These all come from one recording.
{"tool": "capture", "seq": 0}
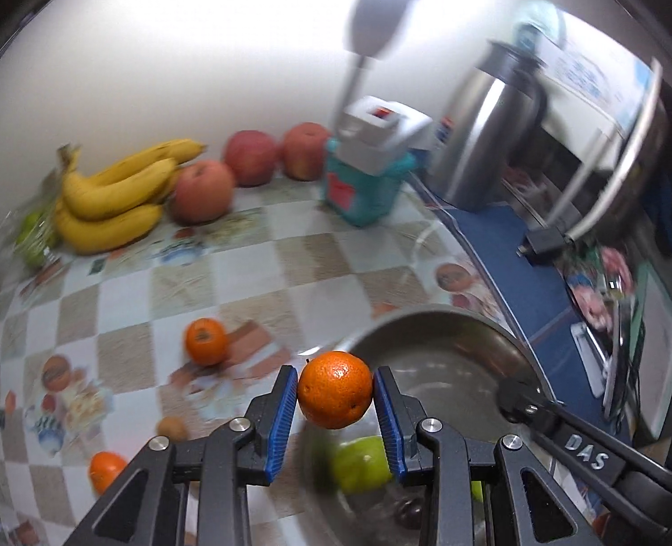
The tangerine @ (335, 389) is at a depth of 0.10 m.
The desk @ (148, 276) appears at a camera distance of 0.23 m.
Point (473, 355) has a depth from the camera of 0.23 m.
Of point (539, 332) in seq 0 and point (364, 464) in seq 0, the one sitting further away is point (539, 332) in seq 0.
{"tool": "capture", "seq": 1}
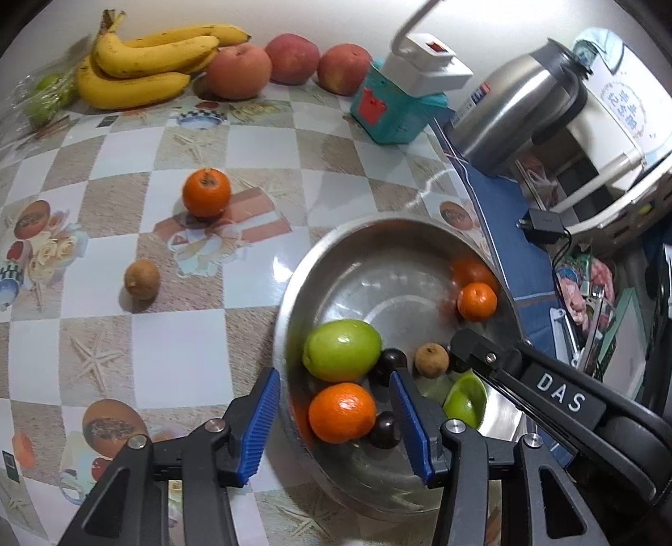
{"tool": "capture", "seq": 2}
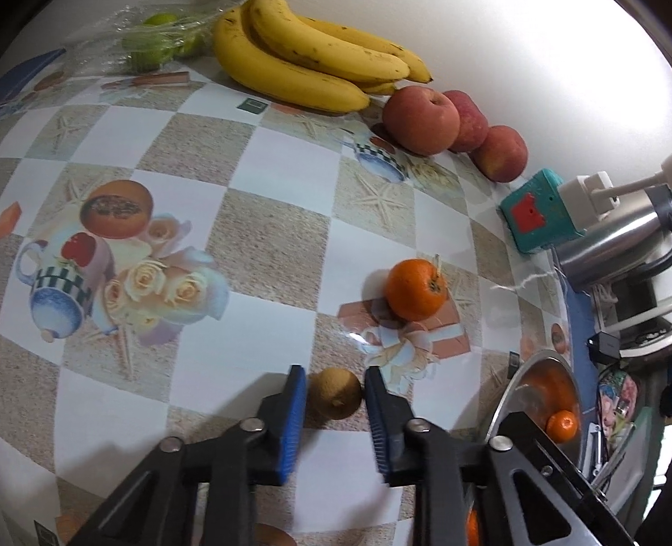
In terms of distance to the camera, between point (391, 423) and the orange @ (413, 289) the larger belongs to the orange @ (413, 289).
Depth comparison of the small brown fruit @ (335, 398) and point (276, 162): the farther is point (276, 162).
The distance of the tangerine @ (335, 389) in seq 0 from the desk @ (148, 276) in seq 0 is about 0.23 m.
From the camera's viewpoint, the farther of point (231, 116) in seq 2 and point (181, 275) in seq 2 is point (231, 116) in seq 2.
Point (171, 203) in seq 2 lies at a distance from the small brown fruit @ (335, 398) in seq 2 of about 0.13 m.
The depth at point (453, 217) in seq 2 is 0.22 m.
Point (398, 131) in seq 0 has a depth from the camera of 0.23 m.
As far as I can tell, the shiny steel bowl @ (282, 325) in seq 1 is 0.14 m from the camera.
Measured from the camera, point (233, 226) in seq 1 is 0.19 m away.
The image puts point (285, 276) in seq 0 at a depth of 0.25 m.
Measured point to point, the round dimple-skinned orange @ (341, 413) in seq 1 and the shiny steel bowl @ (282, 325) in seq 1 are 0.06 m apart.
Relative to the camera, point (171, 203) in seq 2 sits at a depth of 0.13 m.
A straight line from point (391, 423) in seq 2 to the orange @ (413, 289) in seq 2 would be 0.08 m long.
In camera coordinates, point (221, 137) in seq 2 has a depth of 0.16 m.
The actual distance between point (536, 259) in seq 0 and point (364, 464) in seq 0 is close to 0.37 m.
